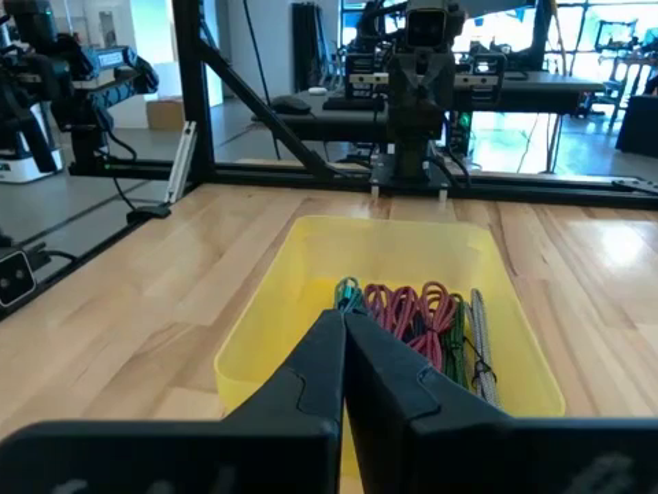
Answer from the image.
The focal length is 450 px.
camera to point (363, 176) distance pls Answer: 30.4 inches.
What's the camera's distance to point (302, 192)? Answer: 29.4 inches.
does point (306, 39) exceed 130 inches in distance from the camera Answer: Yep.
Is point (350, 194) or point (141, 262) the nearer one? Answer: Point (141, 262).
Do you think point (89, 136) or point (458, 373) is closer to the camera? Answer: Point (458, 373).
